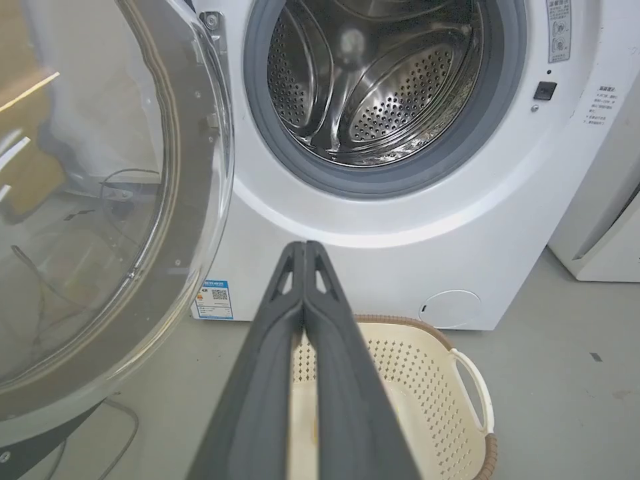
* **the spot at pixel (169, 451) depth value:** 49.3 cm
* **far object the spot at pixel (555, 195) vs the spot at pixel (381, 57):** the spot at pixel (381, 57)
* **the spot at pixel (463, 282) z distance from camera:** 58.1 cm
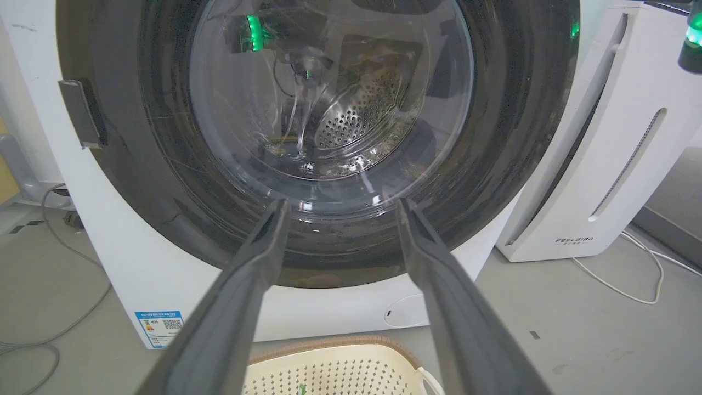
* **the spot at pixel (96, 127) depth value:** 23.4 cm
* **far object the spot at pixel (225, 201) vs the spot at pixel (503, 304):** the spot at pixel (503, 304)
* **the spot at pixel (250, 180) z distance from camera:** 34.6 cm
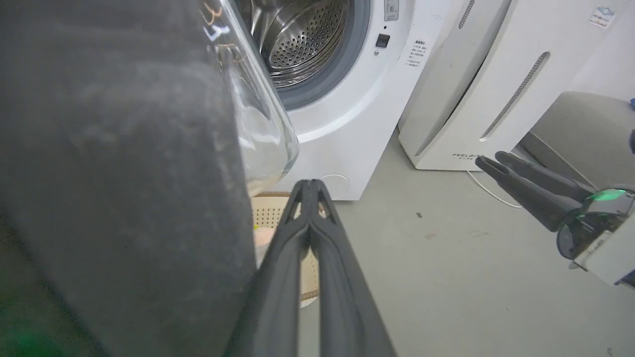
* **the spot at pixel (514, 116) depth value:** 79.4 cm
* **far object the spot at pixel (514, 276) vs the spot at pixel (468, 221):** the spot at pixel (468, 221)
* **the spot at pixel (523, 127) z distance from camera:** 83.9 cm
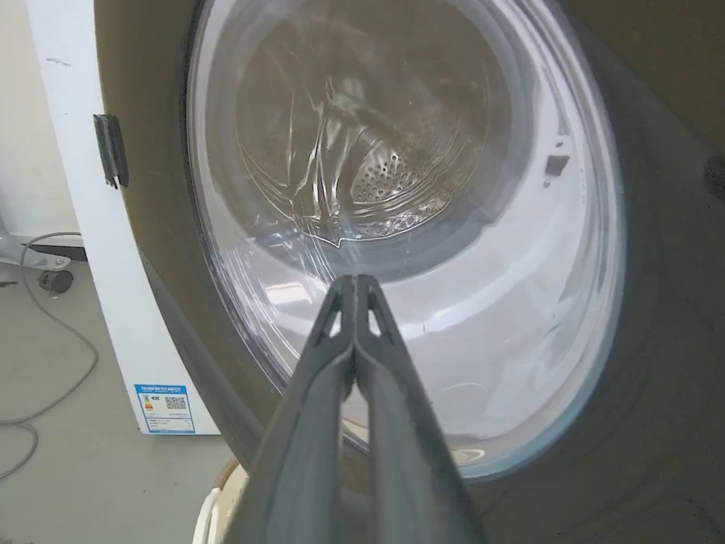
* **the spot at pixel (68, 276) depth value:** 89.0 cm
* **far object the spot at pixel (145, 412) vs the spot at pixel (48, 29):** the spot at pixel (145, 412)
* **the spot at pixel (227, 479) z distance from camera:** 42.1 cm
